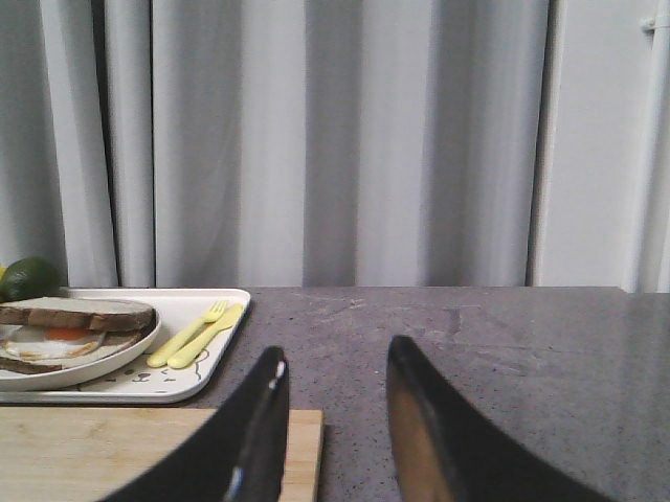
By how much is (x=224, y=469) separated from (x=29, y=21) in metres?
0.84

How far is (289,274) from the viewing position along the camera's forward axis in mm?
802

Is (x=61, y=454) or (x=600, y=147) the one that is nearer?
(x=61, y=454)

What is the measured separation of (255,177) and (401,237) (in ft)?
0.78

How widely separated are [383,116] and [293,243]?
0.23m

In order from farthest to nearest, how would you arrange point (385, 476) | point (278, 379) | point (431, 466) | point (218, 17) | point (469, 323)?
point (218, 17) > point (469, 323) > point (385, 476) > point (278, 379) > point (431, 466)

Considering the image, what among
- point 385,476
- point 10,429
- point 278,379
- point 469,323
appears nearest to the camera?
point 278,379

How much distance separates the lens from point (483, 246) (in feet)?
2.56

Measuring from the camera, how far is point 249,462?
0.233 feet

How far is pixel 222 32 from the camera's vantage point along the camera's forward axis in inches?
28.09

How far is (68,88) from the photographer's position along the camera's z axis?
702 mm

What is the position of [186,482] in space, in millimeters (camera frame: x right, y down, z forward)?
(-19, 31, 66)

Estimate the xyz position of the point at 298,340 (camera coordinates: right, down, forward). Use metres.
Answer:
(-0.045, 0.112, 0.573)

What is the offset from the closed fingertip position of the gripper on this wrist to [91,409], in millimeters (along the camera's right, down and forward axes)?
(-199, 105, 298)

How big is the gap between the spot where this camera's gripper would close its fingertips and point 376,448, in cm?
30.4

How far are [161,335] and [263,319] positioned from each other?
11.8cm

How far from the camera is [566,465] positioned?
37.8 centimetres

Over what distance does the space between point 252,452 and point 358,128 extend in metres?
0.70

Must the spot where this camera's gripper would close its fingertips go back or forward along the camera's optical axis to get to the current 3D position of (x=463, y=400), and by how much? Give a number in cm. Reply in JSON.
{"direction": "back", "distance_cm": 3.0}

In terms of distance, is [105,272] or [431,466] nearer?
[431,466]

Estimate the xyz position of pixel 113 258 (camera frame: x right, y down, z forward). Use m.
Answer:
(-0.341, 0.029, 0.781)

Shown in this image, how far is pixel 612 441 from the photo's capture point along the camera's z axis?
0.40 meters

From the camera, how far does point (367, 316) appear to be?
2.088 feet

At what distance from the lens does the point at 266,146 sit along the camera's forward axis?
2.464 feet

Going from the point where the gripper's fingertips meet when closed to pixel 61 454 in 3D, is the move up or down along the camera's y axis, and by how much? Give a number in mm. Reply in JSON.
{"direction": "down", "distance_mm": 119}

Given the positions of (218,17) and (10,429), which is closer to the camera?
(10,429)

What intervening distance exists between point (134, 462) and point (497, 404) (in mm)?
297
